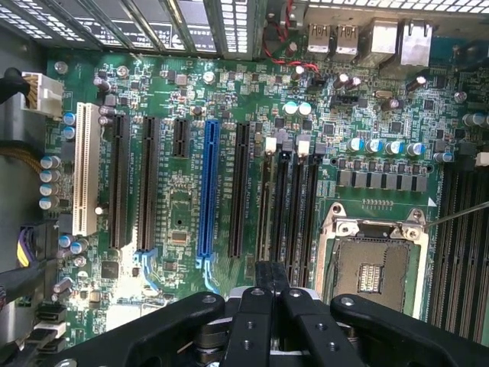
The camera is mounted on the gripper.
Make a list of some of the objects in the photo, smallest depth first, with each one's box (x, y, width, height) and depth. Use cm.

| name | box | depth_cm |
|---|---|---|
| black cable | [0, 259, 57, 45] | 14.4 |
| white power connector | [21, 72, 43, 46] | 18.2 |
| red wire | [262, 0, 57, 73] | 18.4 |
| green motherboard | [48, 50, 417, 296] | 20.1 |
| white power connector | [34, 322, 32, 17] | 20.4 |

